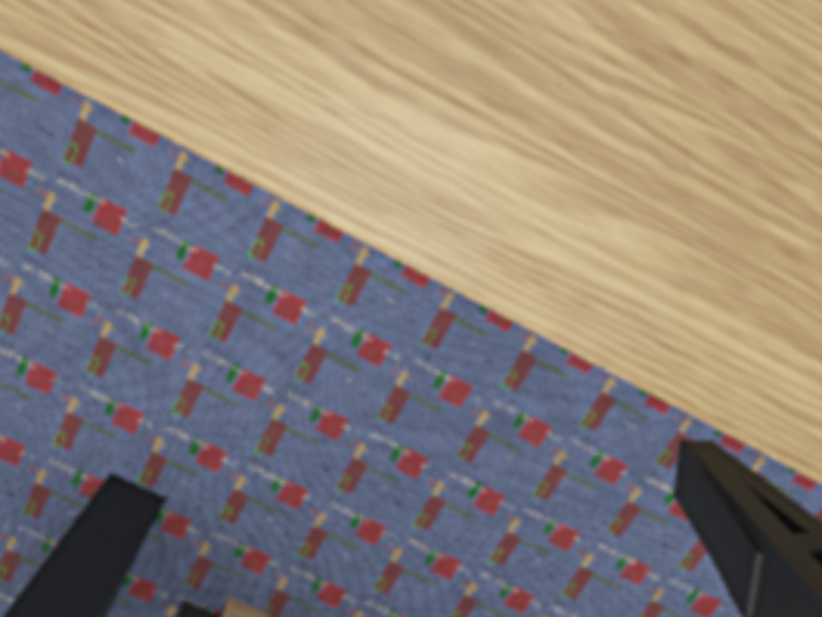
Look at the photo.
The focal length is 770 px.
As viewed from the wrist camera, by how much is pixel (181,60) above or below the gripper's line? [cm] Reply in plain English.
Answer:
Pixel (181,60) is 4.6 cm up.
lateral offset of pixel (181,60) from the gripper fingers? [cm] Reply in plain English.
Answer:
From here, 11.9 cm to the left.
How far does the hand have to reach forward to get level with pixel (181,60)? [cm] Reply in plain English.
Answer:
38.6 cm from the fingertips.
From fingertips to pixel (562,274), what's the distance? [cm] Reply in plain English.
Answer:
I'd put it at 40.2 cm.
